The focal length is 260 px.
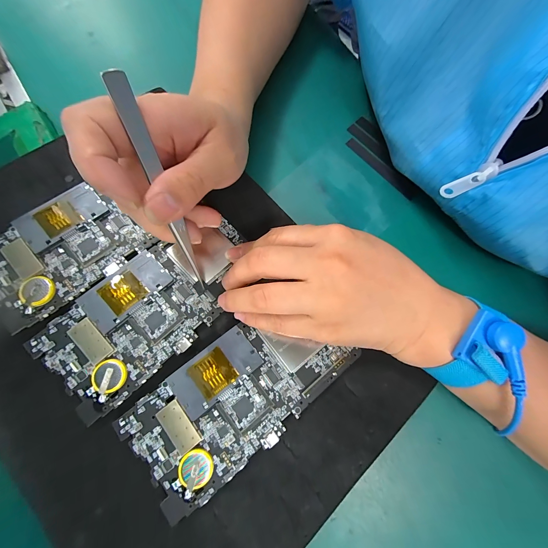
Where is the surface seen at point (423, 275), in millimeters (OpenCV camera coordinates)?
(96, 1, 166)

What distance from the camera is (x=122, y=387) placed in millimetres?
166

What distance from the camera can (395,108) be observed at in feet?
0.65

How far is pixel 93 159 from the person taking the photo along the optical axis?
0.360ft

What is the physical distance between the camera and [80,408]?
15.9 cm

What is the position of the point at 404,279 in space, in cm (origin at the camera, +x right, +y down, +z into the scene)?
(7.9, 0.3, 15.7)

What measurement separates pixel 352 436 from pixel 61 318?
0.21m

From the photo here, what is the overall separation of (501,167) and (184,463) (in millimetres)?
255

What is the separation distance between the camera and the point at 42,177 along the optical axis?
209 mm

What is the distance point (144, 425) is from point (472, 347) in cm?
19.9

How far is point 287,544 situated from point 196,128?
25.2 centimetres

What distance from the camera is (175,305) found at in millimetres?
186

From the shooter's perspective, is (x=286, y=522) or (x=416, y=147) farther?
(x=416, y=147)

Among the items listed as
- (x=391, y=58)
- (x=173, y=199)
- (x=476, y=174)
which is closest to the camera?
(x=173, y=199)

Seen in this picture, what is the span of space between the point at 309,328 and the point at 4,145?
312mm

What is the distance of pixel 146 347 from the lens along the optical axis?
0.575 ft

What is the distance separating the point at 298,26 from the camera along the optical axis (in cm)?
25.2

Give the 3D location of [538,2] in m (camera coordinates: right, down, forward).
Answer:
(0.129, -0.132, 0.126)

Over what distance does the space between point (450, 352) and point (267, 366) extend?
112mm

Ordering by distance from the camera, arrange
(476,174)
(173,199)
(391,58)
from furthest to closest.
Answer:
(391,58)
(476,174)
(173,199)

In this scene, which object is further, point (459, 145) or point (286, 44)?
point (286, 44)

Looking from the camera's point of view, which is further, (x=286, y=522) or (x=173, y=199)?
(x=286, y=522)

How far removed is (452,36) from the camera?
0.516ft
